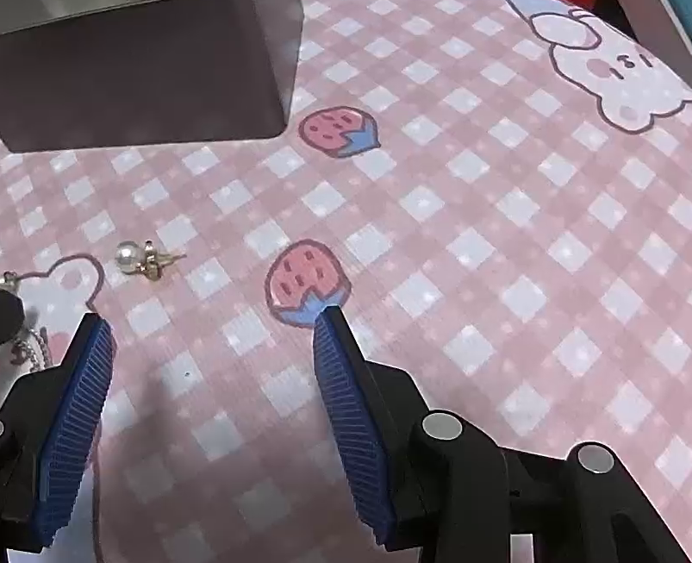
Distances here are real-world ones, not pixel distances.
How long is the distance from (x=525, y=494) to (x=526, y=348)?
8.1 cm

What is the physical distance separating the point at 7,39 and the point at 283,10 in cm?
11.3

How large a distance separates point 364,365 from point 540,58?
0.591 feet

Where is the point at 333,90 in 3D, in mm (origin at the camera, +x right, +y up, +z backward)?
(-3, 79, -214)

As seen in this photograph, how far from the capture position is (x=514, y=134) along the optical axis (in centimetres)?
19.4

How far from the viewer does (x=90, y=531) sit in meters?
0.133

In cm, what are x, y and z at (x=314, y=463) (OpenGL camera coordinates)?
(-0.7, -5.1, -14.3)

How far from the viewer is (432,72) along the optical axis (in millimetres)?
215

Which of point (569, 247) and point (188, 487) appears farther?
point (569, 247)

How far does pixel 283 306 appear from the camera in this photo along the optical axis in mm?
168

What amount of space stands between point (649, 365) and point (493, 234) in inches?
2.73

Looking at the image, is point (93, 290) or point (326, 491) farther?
point (93, 290)

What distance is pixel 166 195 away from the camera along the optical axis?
0.195m

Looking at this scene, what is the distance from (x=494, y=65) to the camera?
0.701 ft

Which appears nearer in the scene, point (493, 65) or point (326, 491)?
point (326, 491)

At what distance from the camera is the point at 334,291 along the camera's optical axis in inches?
6.66

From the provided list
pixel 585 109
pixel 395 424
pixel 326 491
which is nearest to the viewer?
pixel 395 424

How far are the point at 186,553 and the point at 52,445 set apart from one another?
0.252ft

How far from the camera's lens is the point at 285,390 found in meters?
0.155

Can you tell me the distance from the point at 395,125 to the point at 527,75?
0.218ft

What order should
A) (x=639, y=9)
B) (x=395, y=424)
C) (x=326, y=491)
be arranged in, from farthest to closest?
(x=639, y=9) > (x=326, y=491) > (x=395, y=424)

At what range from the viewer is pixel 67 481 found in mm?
77

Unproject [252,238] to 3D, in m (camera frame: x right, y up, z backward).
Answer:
(-0.032, 0.015, -0.182)
